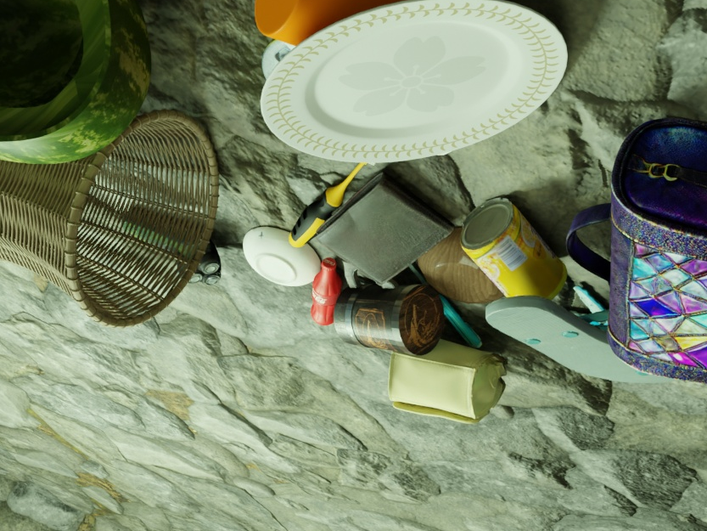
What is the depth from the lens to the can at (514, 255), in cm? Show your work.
Opposite edges: (473, 209), (552, 299)
Actual span across the view: about 11.9 cm
Apparent span = sqrt((552 - 473)^2 + (299 - 209)^2) = 120 px
Focal length: about 780 px
Distance from the camera = focal length * actual span / apparent span = 780 * 11.9 / 120 = 77.3 cm
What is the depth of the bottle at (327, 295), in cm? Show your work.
Opposite edges: (328, 257), (324, 325)
Actual span across the view: about 8.4 cm
Apparent span = sqrt((328 - 324)^2 + (325 - 257)^2) = 68 px
Distance from the camera = focal length * actual span / apparent span = 780 * 8.4 / 68 = 96.4 cm
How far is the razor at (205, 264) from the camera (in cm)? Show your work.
Opposite edges: (134, 213), (218, 281)
Actual span across the view: about 13.6 cm
Apparent span = sqrt((218 - 134)^2 + (281 - 213)^2) = 108 px
Distance from the camera = focal length * actual span / apparent span = 780 * 13.6 / 108 = 98.2 cm
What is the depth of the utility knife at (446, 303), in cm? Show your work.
Opposite edges: (411, 264), (479, 348)
Actual span across the view: about 12.9 cm
Apparent span = sqrt((479 - 411)^2 + (348 - 264)^2) = 108 px
Distance from the camera = focal length * actual span / apparent span = 780 * 12.9 / 108 = 93.2 cm
